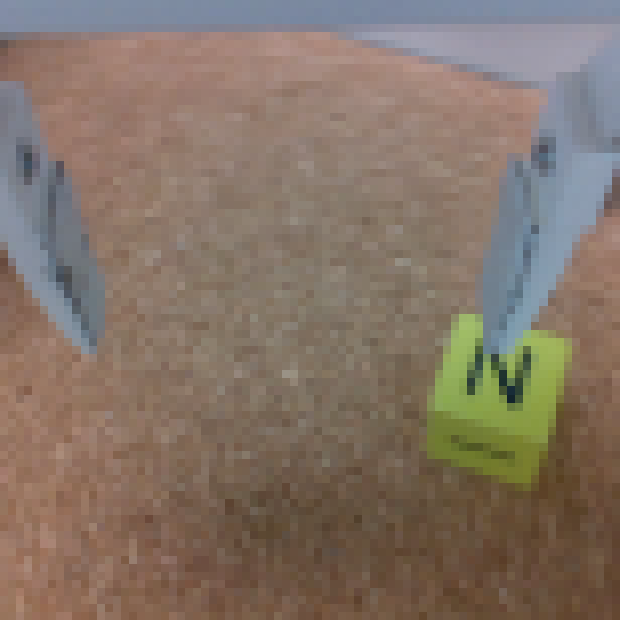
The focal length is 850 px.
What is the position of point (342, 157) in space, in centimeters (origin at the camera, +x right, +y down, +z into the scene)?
(1.3, -6.0, 33.2)

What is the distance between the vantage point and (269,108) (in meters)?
0.348

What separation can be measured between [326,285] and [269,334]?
27 millimetres

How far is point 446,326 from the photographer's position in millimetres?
289

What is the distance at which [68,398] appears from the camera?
0.930 feet

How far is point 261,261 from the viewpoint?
0.308 metres

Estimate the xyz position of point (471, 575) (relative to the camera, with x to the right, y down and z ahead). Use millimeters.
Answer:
(46, 77, 246)

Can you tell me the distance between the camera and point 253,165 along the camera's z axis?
33.2 cm

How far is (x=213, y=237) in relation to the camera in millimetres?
315

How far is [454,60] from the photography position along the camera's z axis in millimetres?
356

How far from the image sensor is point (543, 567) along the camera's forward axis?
0.808ft

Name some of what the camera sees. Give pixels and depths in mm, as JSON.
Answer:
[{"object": "block", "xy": [495, 390], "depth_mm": 239}]

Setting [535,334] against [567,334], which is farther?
[567,334]

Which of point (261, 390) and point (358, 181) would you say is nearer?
point (261, 390)

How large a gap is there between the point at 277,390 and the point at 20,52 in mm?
205

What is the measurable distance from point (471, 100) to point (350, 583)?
0.198 metres

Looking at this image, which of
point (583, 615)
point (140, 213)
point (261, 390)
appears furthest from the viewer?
point (140, 213)

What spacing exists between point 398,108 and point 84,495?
0.629 ft
